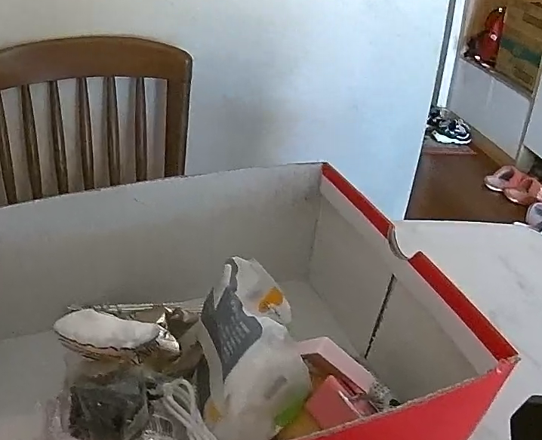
**Question:** Distance of the spot at pixel (485, 202) from camera < 1 metre?
(A) No
(B) Yes
**Answer:** A

**Question:** How far back from the lens is the spot at pixel (521, 47)?
(A) 0.57 metres
(B) 1.19 metres
(C) 2.48 metres
(D) 5.19 metres
**Answer:** C

**Question:** Estimate the camera's range to the spot at pixel (333, 248).
(A) 0.43 metres
(B) 0.22 metres
(C) 0.85 metres
**Answer:** A

